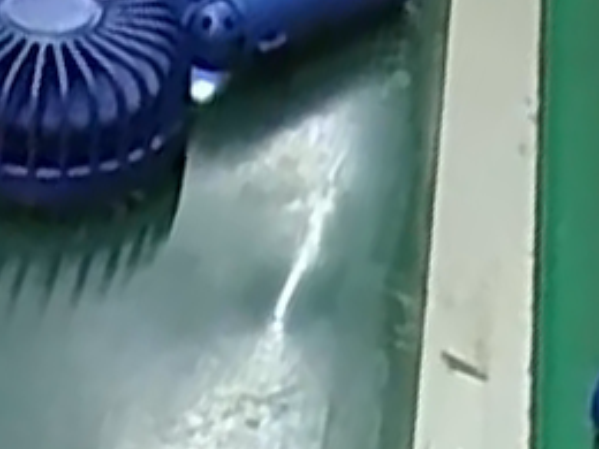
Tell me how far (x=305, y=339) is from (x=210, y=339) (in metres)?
0.028

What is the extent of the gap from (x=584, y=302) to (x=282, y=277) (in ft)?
1.159

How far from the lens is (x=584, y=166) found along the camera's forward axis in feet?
2.641

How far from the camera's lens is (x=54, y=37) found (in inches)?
19.19

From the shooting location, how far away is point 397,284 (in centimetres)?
48.6

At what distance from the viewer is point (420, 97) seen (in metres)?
0.543

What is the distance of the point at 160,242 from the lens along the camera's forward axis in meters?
0.502

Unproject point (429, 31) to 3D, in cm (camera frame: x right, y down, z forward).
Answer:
(4.3, -6.5, 57.3)

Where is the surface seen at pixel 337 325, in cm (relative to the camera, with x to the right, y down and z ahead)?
(1.1, 2.9, 47.7)

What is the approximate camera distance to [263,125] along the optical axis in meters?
0.545

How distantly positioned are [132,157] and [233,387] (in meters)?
0.082

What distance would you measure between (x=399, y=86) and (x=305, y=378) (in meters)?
0.128

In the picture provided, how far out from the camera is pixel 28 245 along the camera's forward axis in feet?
1.600

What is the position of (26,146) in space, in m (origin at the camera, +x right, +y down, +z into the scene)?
(-0.078, -0.023, 0.476)

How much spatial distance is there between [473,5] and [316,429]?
0.742 ft

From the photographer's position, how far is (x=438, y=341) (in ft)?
1.607

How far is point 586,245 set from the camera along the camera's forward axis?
0.804 m
